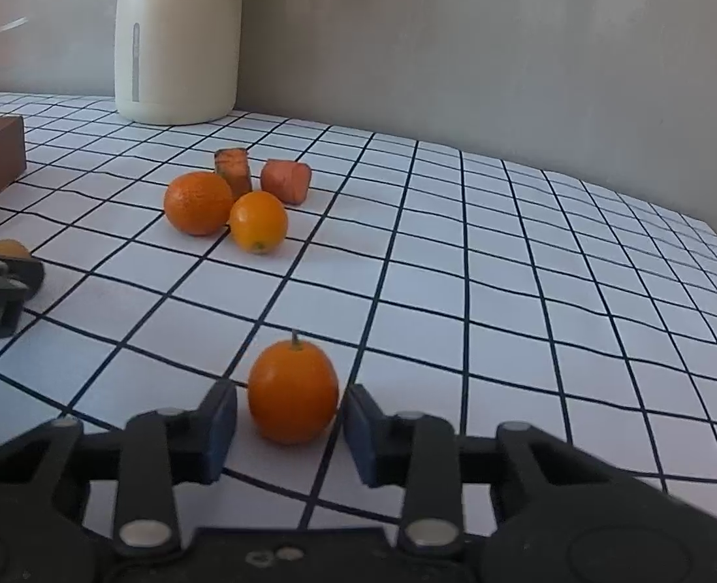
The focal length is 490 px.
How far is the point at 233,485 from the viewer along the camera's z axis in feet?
0.479

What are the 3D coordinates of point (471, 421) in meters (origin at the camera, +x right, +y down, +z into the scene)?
(0.046, 0.052, 0.188)

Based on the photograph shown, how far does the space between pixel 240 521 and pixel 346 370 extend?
83mm

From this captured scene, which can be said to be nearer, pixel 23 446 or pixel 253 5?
pixel 23 446

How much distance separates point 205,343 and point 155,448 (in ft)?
0.416

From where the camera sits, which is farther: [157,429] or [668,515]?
[157,429]

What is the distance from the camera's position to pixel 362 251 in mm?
289

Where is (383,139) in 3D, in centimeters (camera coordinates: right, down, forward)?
(2.9, -15.7, 49.1)

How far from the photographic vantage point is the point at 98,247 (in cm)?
24.8

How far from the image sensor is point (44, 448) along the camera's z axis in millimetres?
73

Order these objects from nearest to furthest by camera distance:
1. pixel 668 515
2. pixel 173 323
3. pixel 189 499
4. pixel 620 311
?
pixel 668 515 < pixel 189 499 < pixel 173 323 < pixel 620 311

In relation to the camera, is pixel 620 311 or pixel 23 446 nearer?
pixel 23 446

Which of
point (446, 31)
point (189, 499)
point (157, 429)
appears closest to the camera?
point (157, 429)

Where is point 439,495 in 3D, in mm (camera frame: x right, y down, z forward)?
(13, 31, 70)

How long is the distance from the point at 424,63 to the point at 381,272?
321mm

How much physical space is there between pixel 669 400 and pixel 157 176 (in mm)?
370

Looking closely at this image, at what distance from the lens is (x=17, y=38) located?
0.521m

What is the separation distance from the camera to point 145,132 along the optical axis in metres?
0.425

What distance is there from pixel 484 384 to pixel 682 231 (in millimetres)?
394

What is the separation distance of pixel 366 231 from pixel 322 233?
2.9 centimetres

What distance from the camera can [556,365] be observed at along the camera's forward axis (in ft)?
0.740

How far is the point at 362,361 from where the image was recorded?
20.8 cm

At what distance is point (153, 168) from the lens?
1.150ft
